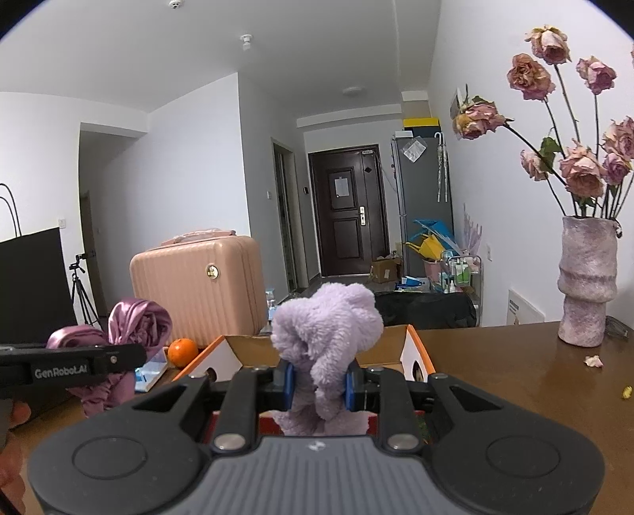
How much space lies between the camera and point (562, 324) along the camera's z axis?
16.92 inches

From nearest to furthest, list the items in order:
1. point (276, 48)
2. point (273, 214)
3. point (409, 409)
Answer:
point (409, 409)
point (276, 48)
point (273, 214)

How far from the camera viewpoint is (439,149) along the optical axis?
101.19 inches

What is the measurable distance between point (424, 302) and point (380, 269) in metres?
3.111

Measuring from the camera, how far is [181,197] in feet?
9.594

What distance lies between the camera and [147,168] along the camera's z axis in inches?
116.26

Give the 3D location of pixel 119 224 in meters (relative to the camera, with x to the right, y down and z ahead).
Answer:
(-2.679, -0.841, 3.259)

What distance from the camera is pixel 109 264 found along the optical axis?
347.4cm

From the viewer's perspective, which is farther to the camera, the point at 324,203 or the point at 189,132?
the point at 324,203

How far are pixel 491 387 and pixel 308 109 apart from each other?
4.521m

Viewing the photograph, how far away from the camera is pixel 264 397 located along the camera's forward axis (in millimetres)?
96

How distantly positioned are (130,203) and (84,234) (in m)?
1.355

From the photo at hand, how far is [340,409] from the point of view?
12.2cm

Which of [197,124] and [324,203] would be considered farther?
[324,203]

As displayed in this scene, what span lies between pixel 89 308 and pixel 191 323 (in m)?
2.448

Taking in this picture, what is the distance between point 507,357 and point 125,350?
0.535m

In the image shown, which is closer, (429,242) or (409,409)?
(409,409)

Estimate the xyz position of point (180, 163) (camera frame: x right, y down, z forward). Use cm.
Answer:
(-153.3, -137.4, 282.6)

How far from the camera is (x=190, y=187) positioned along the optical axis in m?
2.869

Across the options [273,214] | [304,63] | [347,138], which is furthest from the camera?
[347,138]

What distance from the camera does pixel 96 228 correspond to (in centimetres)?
340.5

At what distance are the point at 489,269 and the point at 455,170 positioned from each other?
1.129m

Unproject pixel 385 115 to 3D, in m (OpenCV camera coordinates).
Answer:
(1.040, -2.638, 3.934)
